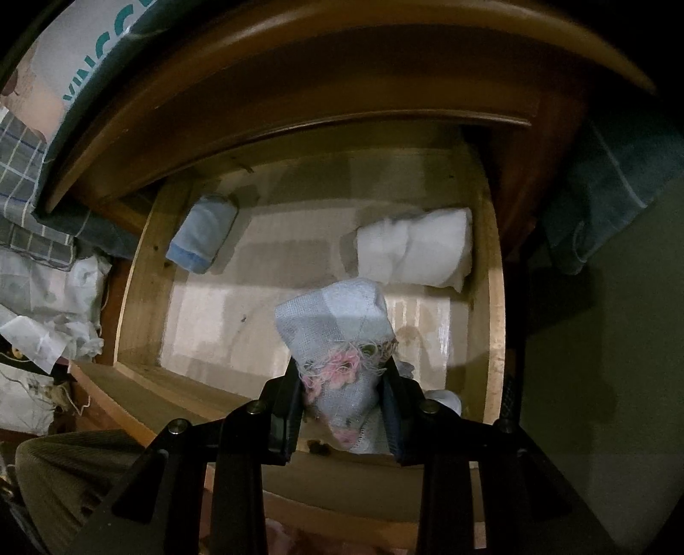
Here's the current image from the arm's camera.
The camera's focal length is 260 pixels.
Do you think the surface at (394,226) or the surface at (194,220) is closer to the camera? the surface at (394,226)
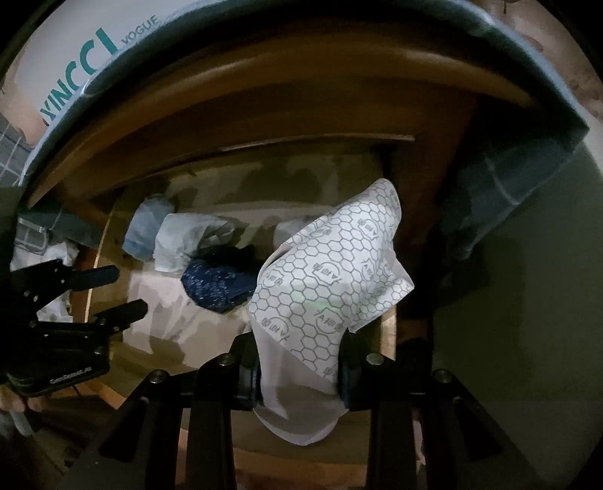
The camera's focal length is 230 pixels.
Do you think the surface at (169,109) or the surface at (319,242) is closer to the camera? the surface at (169,109)
